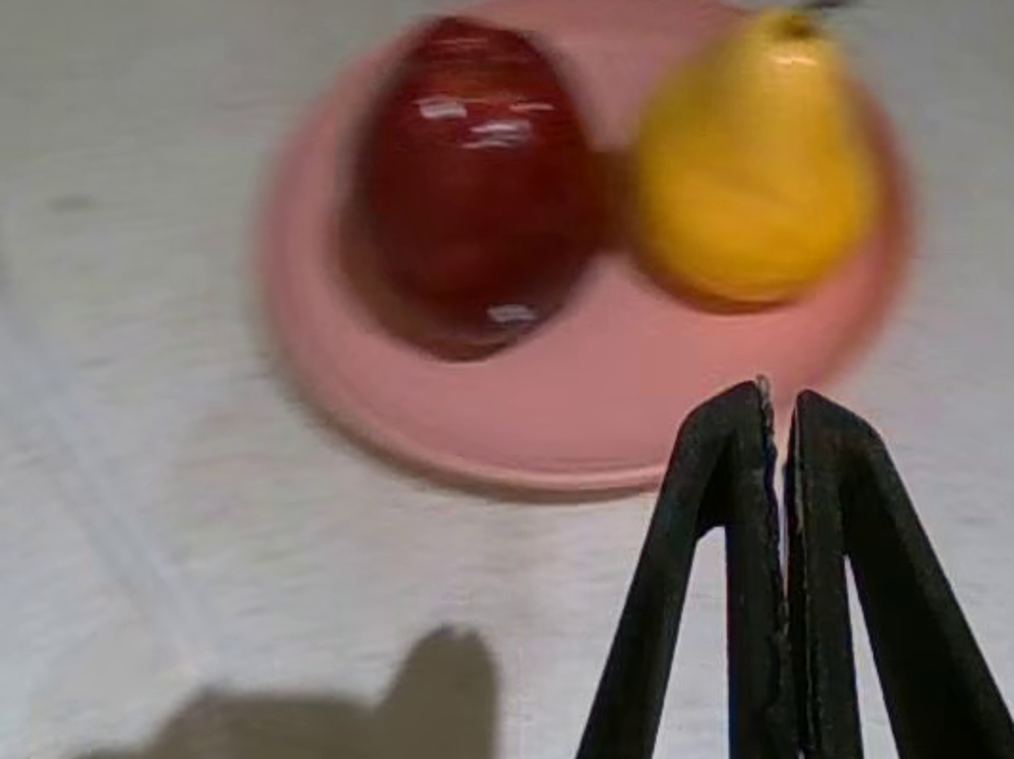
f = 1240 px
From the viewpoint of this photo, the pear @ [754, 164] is 0.321 metres away.
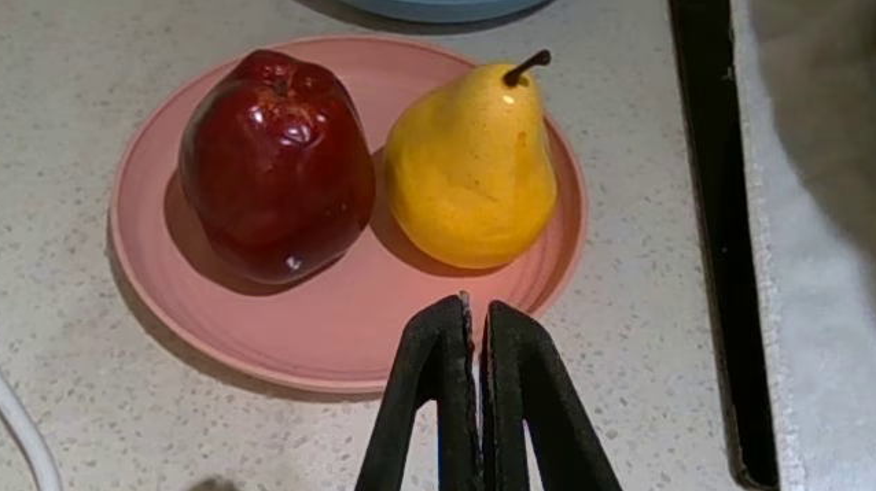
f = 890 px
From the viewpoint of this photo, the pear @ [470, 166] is 0.326 metres away.
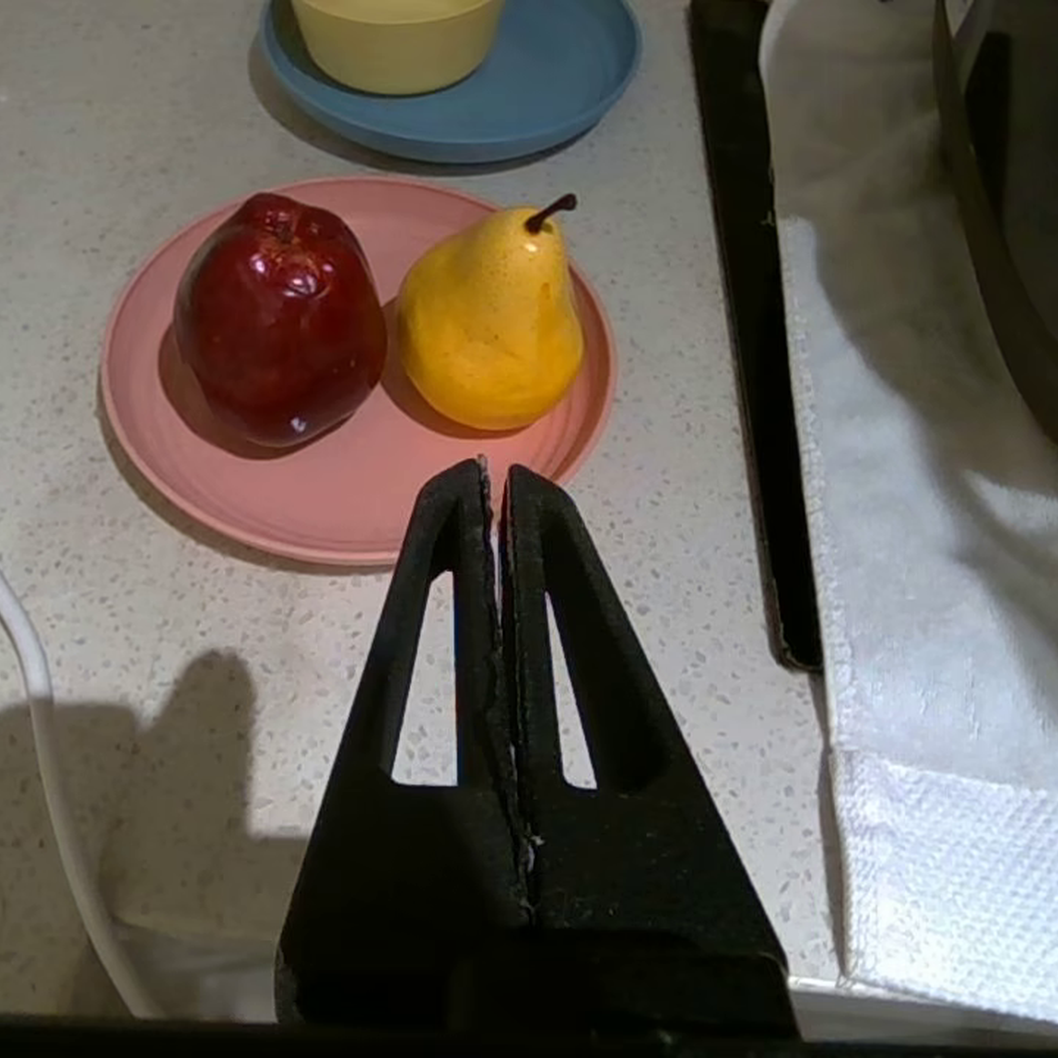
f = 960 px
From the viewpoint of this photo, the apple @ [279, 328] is 0.309 metres away.
